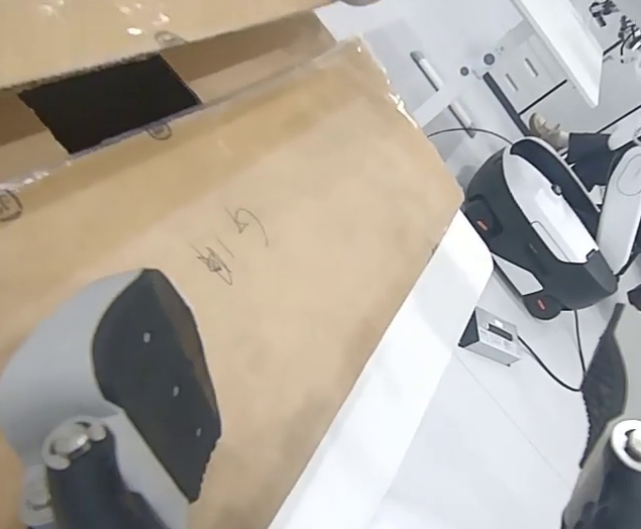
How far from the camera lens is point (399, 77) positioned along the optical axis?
209.8 centimetres

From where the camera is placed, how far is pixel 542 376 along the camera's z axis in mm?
1782

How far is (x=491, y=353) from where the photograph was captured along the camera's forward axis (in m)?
1.580

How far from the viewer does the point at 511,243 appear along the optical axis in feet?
5.758

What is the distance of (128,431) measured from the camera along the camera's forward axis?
0.287 feet

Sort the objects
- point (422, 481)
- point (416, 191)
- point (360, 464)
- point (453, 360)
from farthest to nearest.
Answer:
point (453, 360)
point (422, 481)
point (360, 464)
point (416, 191)

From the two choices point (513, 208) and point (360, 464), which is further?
point (513, 208)

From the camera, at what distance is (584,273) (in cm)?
168.7

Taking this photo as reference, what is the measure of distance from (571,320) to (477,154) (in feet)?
2.918

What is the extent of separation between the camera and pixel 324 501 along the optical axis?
13.22 inches

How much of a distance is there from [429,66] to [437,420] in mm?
1721

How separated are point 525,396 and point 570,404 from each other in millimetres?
324

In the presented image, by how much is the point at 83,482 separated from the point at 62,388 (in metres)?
0.016

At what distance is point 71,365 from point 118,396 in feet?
0.033

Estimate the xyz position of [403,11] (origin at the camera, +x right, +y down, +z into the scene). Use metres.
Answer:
(0.420, -1.289, 2.454)

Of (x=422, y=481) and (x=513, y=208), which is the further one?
(x=513, y=208)

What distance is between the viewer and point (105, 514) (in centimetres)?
7.4

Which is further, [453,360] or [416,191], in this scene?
[453,360]

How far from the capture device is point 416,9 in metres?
2.575

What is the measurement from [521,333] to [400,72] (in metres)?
1.242

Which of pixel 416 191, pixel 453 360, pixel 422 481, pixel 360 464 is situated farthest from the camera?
pixel 453 360

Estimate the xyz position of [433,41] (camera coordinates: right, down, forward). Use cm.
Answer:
(59.6, -117.9, 253.3)

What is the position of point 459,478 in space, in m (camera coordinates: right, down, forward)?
(0.392, 0.604, 1.301)
